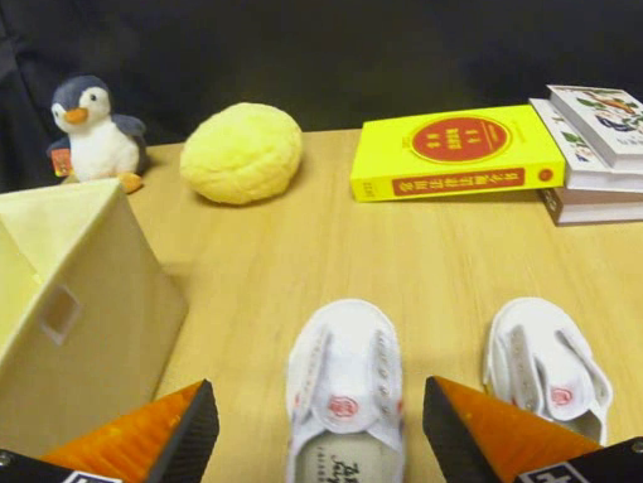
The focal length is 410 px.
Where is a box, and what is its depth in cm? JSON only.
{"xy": [30, 323], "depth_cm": 19.6}
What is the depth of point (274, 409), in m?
0.300
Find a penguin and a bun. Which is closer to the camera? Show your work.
Penguin: pixel (96, 130), depth ≈ 58.2 cm
Bun: pixel (241, 151), depth ≈ 51.0 cm
Depths: 51.0 < 58.2
Answer: bun
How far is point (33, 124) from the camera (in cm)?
88.3
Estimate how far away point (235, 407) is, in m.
0.305
